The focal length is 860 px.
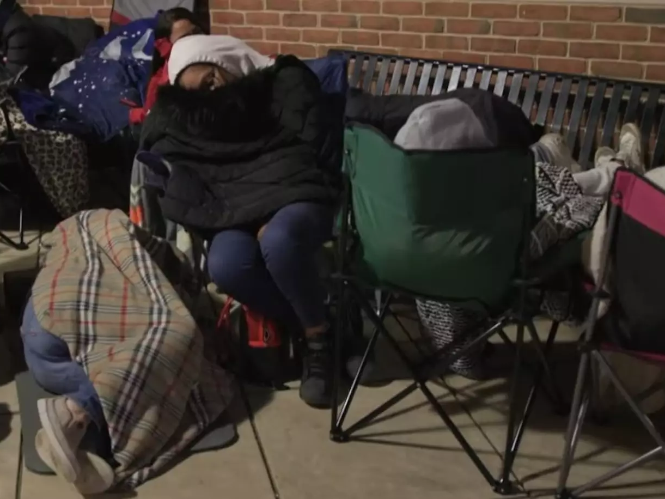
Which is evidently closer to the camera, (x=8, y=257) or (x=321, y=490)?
(x=321, y=490)

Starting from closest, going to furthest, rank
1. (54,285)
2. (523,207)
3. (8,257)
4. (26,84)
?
(523,207)
(54,285)
(8,257)
(26,84)

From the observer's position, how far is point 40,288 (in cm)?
247

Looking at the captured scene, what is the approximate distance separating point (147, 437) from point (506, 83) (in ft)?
6.72

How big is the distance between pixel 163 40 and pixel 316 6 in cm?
94

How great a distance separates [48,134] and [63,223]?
1.08m

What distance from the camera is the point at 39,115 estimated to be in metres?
3.73

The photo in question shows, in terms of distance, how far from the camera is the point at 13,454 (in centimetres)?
228

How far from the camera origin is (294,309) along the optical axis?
8.28ft

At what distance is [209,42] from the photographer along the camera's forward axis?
291 cm

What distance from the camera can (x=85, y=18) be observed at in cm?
495

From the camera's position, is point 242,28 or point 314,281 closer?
point 314,281

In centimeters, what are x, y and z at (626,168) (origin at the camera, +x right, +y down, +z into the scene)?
(64, -18, 188)

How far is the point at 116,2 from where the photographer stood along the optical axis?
15.6 feet

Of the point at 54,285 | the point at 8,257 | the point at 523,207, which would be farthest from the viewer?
the point at 8,257

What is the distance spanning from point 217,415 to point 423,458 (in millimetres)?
583

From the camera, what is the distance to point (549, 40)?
3.51 metres

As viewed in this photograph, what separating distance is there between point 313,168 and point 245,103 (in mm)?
324

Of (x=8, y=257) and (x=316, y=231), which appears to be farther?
(x=8, y=257)

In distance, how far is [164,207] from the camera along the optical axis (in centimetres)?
254

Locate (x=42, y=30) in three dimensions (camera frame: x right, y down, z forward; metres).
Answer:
(-1.52, -1.15, 4.53)

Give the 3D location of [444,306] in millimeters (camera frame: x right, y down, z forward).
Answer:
(334, 170, 2581)

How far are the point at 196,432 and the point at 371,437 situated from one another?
0.48 m
